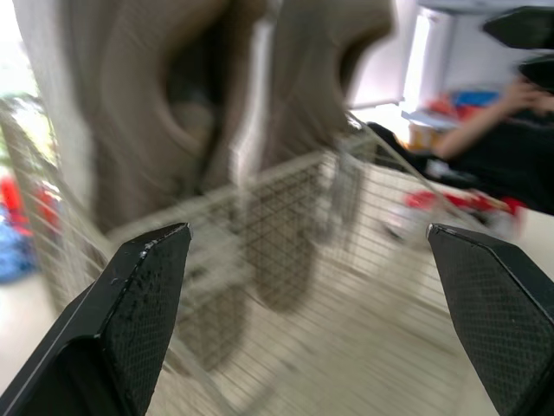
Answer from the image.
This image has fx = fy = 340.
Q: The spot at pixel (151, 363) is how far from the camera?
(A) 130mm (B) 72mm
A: B
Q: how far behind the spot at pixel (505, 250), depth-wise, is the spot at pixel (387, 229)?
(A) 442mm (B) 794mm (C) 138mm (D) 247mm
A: A
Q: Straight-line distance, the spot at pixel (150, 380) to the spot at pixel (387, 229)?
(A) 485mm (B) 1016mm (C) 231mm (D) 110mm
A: A
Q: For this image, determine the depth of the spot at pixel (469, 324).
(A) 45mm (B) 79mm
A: B
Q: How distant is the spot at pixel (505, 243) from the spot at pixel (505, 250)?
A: 3mm
